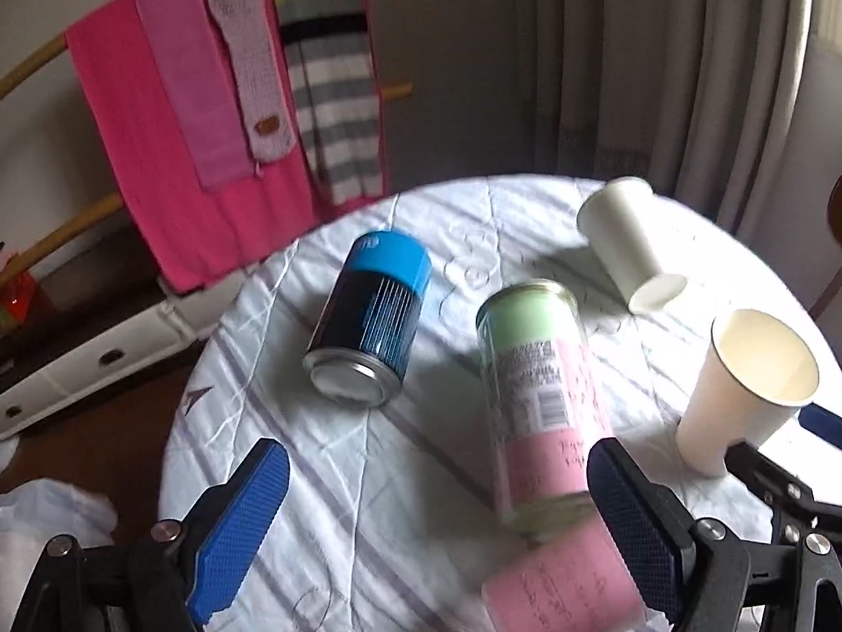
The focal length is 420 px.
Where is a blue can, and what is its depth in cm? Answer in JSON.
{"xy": [372, 319], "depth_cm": 25.0}
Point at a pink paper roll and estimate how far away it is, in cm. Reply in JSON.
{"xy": [564, 595], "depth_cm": 14.2}
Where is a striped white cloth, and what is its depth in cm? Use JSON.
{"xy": [335, 425], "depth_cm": 26.7}
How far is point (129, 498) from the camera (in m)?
0.929
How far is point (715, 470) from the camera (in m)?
0.202
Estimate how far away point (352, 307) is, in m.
0.254
